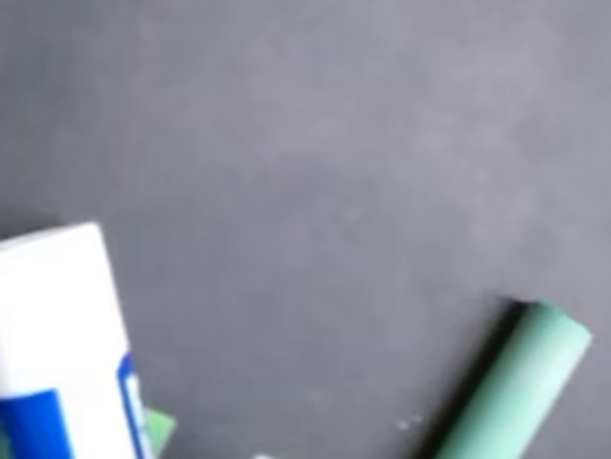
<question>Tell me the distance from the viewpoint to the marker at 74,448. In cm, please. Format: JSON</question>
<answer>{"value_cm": 9.3}</answer>
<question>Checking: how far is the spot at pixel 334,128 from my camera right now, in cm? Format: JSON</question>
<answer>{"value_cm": 11.6}</answer>
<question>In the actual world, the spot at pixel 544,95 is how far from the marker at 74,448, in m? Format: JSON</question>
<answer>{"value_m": 0.086}</answer>
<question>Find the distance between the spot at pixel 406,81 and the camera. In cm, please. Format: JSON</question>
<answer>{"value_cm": 11.8}</answer>
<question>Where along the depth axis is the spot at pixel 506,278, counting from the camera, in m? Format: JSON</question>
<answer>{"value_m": 0.124}</answer>
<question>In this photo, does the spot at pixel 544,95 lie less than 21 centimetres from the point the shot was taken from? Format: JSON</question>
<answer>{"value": true}</answer>
